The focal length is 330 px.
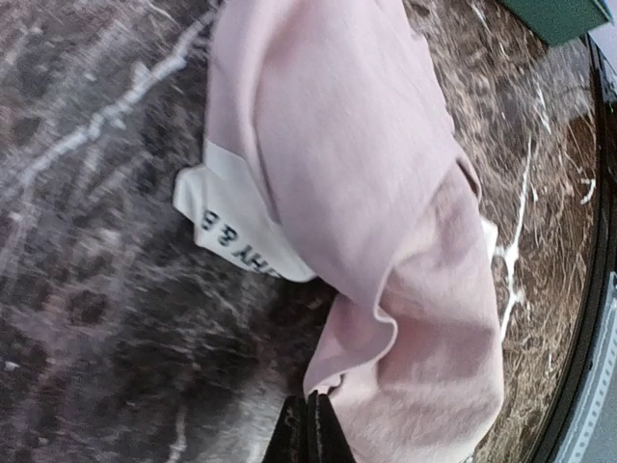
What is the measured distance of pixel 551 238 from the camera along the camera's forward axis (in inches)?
7.70

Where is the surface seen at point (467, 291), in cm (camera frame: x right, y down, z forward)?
(4.9, 1.7, 8.8)

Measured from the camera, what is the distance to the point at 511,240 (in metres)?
0.18

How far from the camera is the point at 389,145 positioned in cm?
8.2

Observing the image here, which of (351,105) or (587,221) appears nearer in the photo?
(351,105)

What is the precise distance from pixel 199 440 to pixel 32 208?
0.388 ft

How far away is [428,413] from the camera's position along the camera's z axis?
0.09 meters

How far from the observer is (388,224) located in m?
0.08

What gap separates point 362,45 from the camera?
3.27 inches

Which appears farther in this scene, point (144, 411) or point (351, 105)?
point (144, 411)

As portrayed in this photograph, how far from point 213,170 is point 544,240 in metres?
0.22

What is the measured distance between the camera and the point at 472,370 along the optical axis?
0.298ft

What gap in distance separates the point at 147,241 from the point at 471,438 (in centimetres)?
14.4

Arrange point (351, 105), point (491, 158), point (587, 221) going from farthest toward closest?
point (587, 221) → point (491, 158) → point (351, 105)

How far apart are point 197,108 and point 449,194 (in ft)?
0.35

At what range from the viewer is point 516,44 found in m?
0.22

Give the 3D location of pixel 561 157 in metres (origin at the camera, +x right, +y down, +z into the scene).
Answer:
(0.223, -0.064, 0.216)

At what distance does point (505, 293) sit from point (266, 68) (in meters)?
0.18

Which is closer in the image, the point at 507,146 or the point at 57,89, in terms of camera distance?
the point at 57,89

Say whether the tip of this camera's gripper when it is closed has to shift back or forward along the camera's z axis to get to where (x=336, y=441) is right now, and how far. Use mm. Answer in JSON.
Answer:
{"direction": "back", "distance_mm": 28}

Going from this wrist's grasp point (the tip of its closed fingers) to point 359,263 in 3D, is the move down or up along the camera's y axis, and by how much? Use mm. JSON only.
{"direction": "up", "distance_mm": 46}

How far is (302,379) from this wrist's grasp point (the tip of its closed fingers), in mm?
39

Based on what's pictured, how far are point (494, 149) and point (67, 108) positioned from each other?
23.9cm

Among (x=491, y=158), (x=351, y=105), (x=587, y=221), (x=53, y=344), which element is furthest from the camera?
(x=587, y=221)

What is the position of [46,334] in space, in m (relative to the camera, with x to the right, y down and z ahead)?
(-0.102, 0.041, 0.102)

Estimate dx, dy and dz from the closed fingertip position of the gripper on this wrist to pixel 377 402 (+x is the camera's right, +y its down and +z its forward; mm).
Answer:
(23, 2, 5)

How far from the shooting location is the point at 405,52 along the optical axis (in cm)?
9.1
